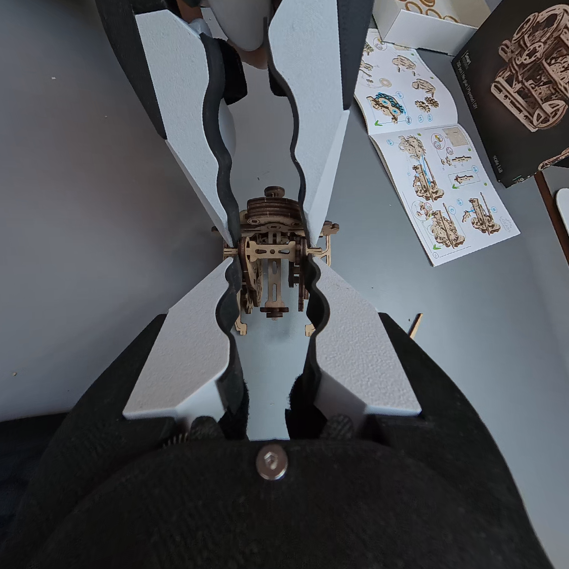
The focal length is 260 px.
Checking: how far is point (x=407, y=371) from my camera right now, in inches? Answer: 2.9
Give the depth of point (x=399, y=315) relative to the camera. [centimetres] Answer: 23.5
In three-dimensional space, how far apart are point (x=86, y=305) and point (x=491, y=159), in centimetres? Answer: 44.5
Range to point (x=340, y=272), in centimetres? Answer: 22.8
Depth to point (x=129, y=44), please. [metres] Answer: 0.096
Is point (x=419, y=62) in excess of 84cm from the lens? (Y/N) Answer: N.
